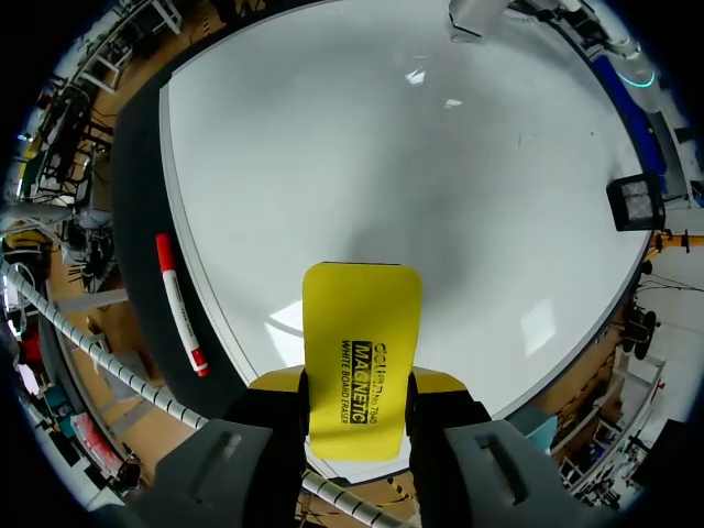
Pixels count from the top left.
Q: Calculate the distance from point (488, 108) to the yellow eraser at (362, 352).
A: 25.1 cm or so.
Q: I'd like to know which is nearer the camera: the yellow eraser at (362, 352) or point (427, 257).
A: I'd say the yellow eraser at (362, 352).
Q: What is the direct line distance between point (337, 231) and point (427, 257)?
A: Close to 7.2 cm.
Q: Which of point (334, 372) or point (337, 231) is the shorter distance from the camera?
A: Point (334, 372), by the look of it.
